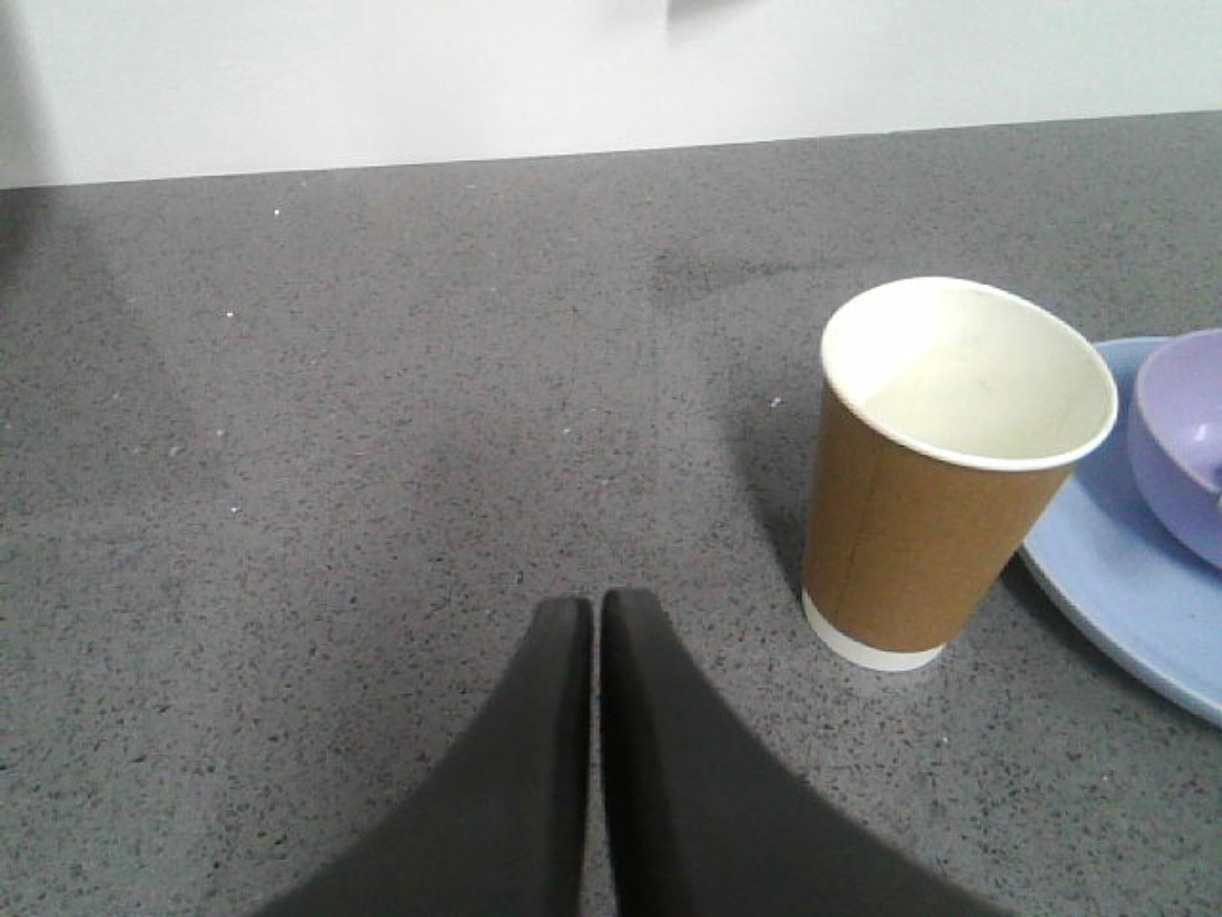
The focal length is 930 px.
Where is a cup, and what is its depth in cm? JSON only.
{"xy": [965, 400], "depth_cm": 33.7}
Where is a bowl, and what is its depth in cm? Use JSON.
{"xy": [1177, 390], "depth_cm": 42.8}
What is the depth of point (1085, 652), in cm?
36.7
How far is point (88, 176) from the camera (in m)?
0.62
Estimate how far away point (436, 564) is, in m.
0.40
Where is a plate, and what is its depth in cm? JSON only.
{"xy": [1135, 591], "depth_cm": 37.8}
